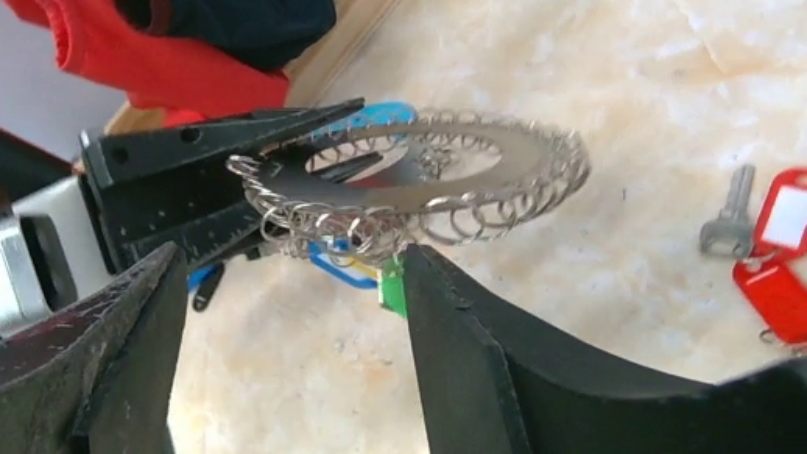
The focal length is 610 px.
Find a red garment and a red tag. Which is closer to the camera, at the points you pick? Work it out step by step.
Red garment: pixel (175, 74), depth: about 45.8 cm
Red tag: pixel (779, 297), depth: about 27.2 cm
Compare the depths: 27.2 < 45.8
Answer: red tag
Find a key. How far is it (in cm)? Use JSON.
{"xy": [728, 234], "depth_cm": 29.9}
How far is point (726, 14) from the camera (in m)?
0.36
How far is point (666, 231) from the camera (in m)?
0.32
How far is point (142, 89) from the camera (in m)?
0.46
